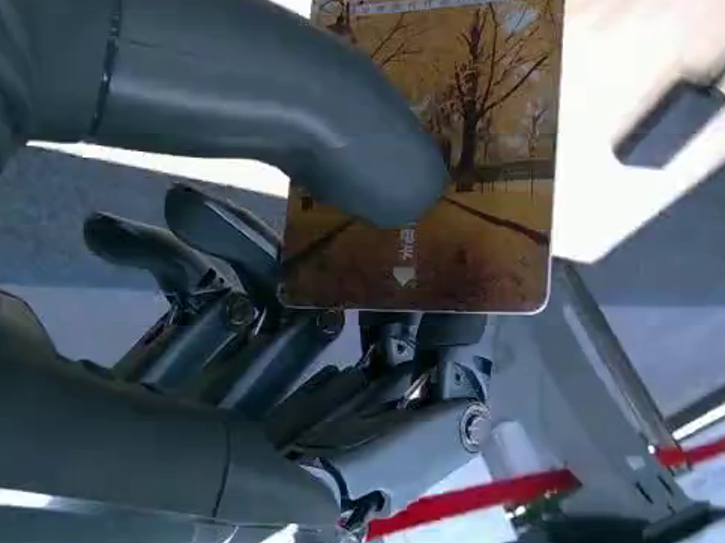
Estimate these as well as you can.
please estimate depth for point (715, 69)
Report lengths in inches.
15.9 in.
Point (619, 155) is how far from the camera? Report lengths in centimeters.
44.6 cm.
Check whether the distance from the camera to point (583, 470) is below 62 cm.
No.
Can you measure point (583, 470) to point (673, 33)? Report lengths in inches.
44.4 in.
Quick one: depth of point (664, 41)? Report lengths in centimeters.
36.1 cm.
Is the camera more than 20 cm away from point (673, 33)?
Yes.
